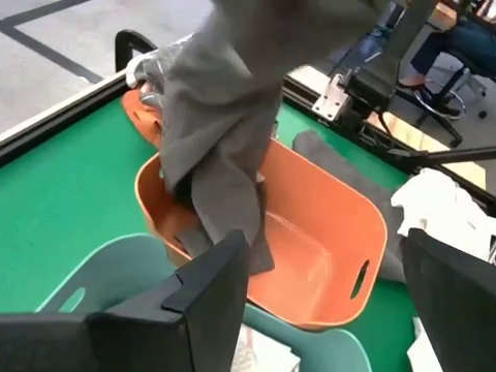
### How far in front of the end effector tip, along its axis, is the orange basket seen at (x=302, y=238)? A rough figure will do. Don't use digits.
three hundred sixty-seven millimetres

